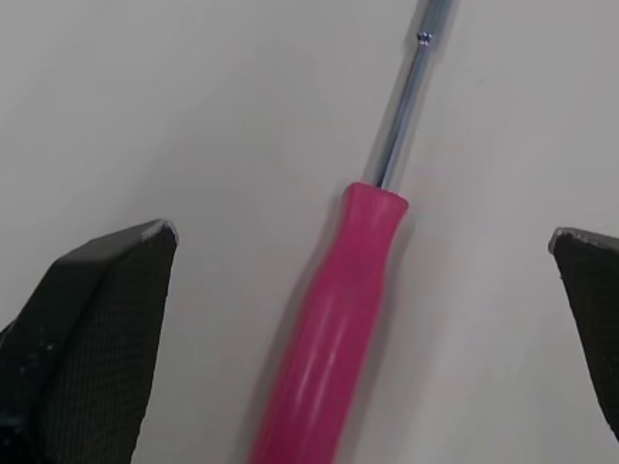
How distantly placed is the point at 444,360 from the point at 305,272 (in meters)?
0.044

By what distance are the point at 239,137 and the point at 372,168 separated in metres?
0.038

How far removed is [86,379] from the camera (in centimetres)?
6.5

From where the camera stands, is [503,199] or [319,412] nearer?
[319,412]

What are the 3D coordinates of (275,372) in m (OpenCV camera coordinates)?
(-0.009, 0.036, 0.144)

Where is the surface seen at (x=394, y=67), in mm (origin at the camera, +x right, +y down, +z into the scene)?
(26, -50, 166)

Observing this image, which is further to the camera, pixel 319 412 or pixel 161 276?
pixel 319 412

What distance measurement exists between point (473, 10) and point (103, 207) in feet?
0.416

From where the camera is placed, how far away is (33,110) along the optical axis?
6.07 inches

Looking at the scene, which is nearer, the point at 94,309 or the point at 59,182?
the point at 94,309

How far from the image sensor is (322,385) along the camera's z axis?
134 mm

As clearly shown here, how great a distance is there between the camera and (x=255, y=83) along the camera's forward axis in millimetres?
161

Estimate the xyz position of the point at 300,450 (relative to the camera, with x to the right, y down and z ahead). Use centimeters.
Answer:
(-0.2, 5.0, 13.0)

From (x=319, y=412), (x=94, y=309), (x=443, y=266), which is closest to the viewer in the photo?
(x=94, y=309)

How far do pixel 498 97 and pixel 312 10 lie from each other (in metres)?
0.063

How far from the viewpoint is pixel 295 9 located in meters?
0.167

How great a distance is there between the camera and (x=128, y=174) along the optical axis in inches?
6.00

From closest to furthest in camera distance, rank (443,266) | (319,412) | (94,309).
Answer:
(94,309) < (319,412) < (443,266)

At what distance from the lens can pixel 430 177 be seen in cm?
15.9

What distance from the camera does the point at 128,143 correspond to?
0.506ft

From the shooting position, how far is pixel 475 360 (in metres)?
0.149
